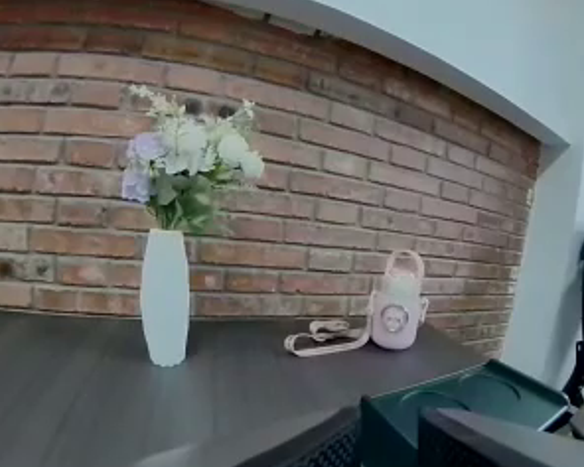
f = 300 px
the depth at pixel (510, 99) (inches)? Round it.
25
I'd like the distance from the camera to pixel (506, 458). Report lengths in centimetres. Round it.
4
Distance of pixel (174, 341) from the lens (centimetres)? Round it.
46
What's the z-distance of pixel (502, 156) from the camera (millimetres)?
817
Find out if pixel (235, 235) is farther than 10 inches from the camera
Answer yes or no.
Yes.
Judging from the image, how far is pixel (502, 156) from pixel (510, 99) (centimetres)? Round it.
24
